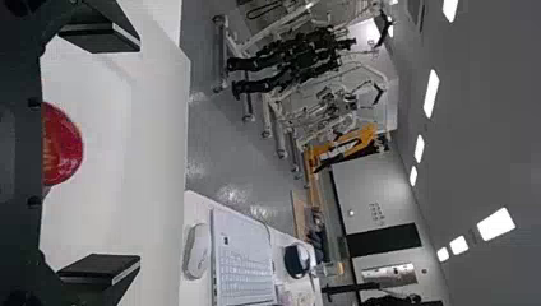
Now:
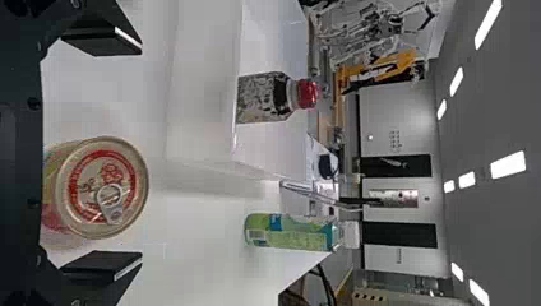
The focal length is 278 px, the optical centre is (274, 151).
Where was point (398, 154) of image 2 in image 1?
[383, 227]
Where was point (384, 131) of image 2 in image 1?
[363, 205]
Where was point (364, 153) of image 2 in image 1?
[349, 230]
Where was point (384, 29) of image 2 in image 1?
[341, 107]
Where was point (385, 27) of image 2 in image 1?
[342, 105]
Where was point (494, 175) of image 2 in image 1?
[485, 236]
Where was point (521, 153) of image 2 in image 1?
[504, 210]
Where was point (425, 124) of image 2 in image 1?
[401, 192]
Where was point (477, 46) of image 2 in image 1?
[429, 115]
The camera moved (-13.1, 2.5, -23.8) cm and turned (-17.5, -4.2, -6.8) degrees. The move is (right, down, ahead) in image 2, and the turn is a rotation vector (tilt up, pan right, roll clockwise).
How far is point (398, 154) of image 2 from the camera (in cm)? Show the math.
Match in image 1: (383, 227)
Lens distortion: small
Without the rotation = (383, 227) rotated by (17.5, 4.2, 6.8) degrees = (397, 155)
Shift in x = 397 - 398 = -1 px, too small to triangulate
Estimated depth ≈ 814.6 cm
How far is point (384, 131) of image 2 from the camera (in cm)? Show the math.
Match in image 1: (363, 205)
Lens distortion: small
Without the rotation = (363, 205) rotated by (17.5, 4.2, 6.8) degrees = (382, 131)
Shift in x = 382 - 384 = -2 px, too small to triangulate
Estimated depth ≈ 840.8 cm
